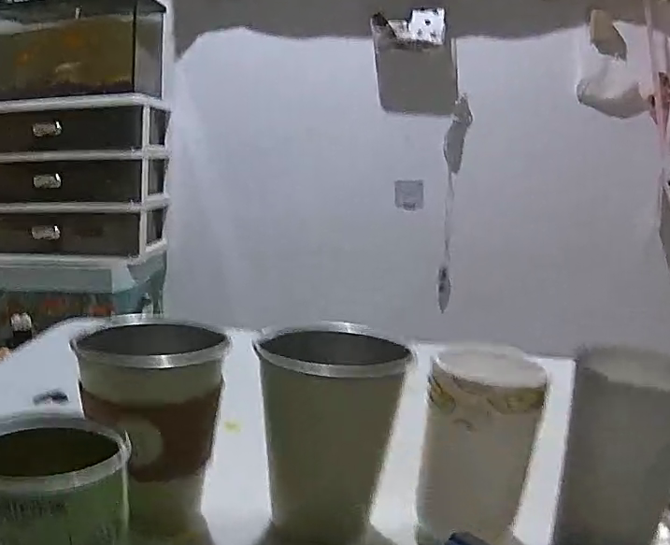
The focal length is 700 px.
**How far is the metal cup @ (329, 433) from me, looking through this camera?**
I'd estimate 34 centimeters.

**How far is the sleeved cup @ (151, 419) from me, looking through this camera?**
I'd estimate 33 centimeters.

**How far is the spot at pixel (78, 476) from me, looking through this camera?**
I'd estimate 24 centimeters.

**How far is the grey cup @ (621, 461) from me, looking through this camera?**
I'd estimate 32 centimeters.

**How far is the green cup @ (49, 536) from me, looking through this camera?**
I'd estimate 24 centimeters.

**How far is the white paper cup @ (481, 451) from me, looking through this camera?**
I'd estimate 34 centimeters.

